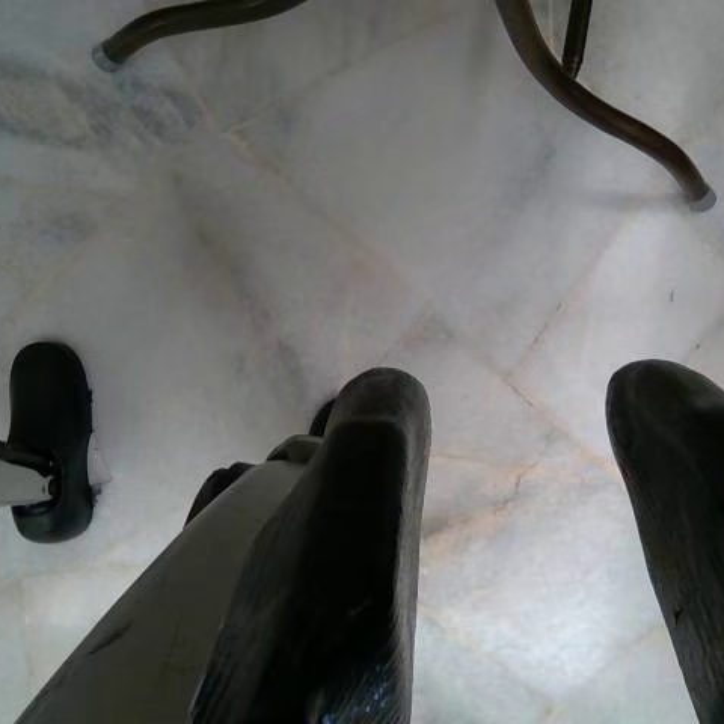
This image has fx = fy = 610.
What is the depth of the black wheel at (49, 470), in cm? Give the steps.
True size ≈ 19.7 cm
Edge pixels: (48, 342), (51, 542)
Apparent size = √((51 - 48)² + (542 - 342)²) = 200 px
Distance = focal length · true size / apparent size = 610 · 19.7 / 200 = 60.1 cm
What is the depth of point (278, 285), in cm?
62.9
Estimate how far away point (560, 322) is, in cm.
64.7
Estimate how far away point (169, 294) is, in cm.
62.3
